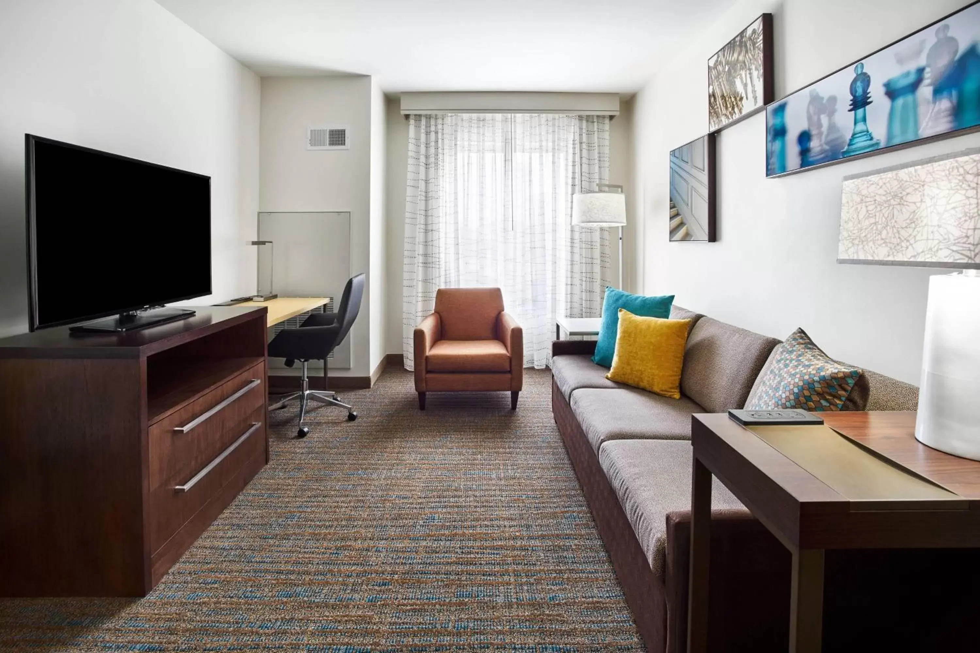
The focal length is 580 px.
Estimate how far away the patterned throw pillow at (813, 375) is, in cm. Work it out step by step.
Edges: (748, 395), (868, 395)
Actual size ~ 36.1 cm
Size in pixels = 868 - 748 = 120 px
Distance from the camera = focal length * actual size / size in pixels = 580 * 36.1 / 120 = 174.5 cm
